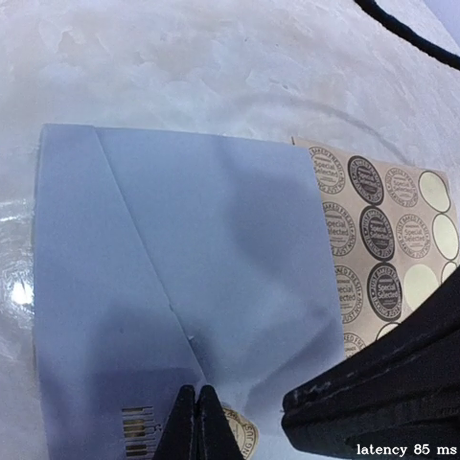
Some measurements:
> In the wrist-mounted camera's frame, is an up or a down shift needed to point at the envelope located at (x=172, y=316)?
Up.
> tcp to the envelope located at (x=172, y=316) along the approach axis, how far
19 millimeters.
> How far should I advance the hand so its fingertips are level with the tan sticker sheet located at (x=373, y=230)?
66 millimeters.
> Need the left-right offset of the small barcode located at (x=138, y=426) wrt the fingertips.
Left by 17 millimeters.
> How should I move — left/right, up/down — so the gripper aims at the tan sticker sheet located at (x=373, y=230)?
Right by 84 millimeters and up by 24 millimeters.
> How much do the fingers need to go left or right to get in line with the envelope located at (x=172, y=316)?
Left by 7 millimeters.
